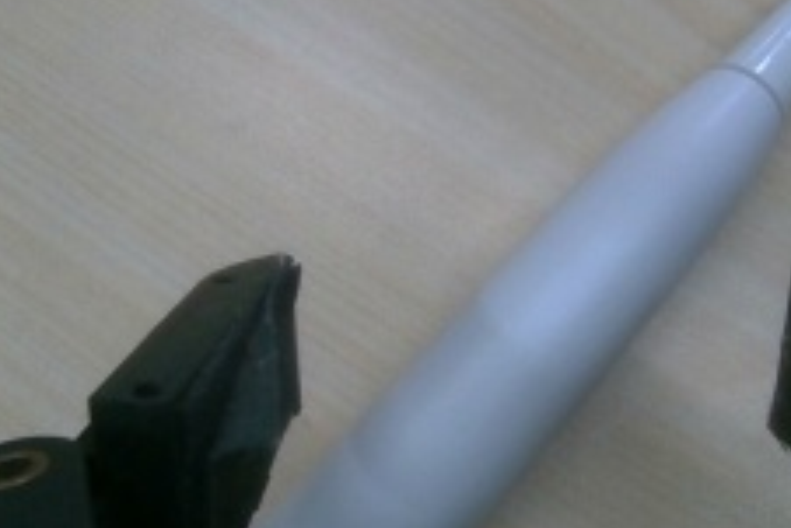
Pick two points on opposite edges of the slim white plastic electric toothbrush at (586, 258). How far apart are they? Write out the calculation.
Real size ≈ 2.3 cm
Endpoints: (548, 223), (645, 313)
Size in pixels = √((645 - 548)² + (313 - 223)²) = 132 px
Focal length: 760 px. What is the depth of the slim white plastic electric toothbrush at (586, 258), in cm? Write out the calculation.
Depth = focal length × real size / size in pixels = 760 × 2.3 / 132 = 13.2 cm
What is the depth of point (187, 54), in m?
0.154
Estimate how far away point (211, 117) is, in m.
0.151
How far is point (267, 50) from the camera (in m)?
0.155
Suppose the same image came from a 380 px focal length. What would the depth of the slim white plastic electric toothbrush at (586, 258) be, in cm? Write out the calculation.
Depth = focal length × real size / size in pixels = 380 × 2.3 / 132 = 6.6 cm
